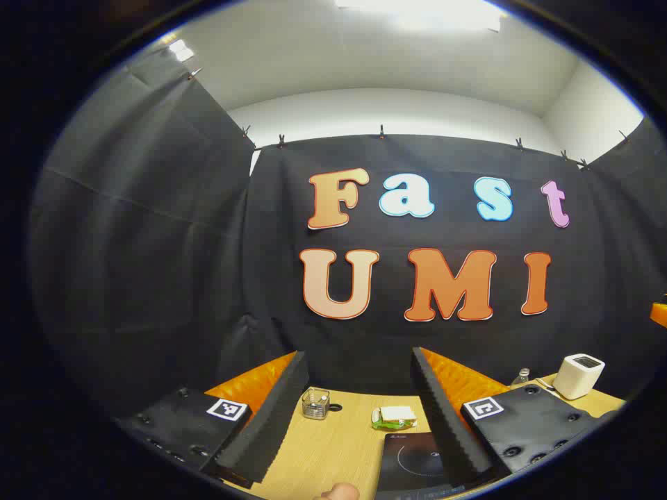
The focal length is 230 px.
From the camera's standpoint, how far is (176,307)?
53.0 cm

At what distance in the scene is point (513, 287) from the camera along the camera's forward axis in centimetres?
67.8

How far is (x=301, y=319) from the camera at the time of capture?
0.87m

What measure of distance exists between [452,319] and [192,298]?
3.030 ft

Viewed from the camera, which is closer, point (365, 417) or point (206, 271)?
point (365, 417)

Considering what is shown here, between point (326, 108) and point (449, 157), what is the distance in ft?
3.75

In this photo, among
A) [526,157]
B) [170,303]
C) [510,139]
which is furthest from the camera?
[510,139]

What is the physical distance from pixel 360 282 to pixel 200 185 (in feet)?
2.44

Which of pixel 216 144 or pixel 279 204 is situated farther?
pixel 279 204

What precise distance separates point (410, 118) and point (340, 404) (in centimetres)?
189.7

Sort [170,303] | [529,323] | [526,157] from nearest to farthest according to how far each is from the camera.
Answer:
1. [170,303]
2. [529,323]
3. [526,157]

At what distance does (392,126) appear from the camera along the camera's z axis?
41.24 inches

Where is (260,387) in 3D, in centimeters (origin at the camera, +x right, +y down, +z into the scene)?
(-4.1, 8.2, 9.3)

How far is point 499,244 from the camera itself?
73.3 centimetres

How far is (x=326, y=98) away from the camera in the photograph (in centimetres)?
149.3

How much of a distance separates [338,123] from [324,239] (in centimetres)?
108.9

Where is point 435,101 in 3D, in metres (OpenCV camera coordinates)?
(0.795, -1.396, 1.278)

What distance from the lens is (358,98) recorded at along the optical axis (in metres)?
1.42

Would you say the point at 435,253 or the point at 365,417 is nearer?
the point at 365,417

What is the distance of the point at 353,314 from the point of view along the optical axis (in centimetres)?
81.3

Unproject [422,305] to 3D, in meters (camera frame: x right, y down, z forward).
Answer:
(0.326, 0.234, 0.755)

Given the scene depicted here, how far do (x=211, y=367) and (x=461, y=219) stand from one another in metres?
1.15

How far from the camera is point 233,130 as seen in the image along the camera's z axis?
88.0 centimetres
